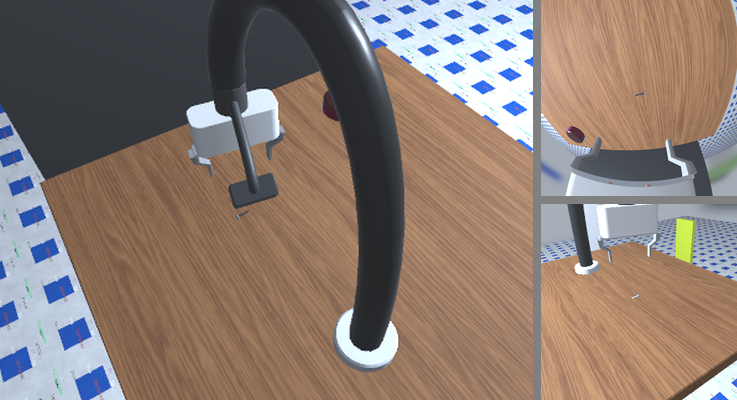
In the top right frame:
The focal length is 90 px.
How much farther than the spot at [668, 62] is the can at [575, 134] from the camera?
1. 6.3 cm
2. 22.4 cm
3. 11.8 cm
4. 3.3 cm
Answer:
3. 11.8 cm
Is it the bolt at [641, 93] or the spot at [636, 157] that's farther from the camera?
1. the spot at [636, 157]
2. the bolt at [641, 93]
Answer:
1. the spot at [636, 157]
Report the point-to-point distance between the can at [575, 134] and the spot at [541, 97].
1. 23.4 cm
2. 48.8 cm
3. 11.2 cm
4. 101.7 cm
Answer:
1. 23.4 cm
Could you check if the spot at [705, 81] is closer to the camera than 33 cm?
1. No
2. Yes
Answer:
2. Yes
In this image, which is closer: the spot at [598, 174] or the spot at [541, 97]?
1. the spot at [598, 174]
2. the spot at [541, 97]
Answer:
2. the spot at [541, 97]
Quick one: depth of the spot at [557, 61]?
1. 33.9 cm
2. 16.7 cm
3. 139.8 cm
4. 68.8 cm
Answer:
2. 16.7 cm
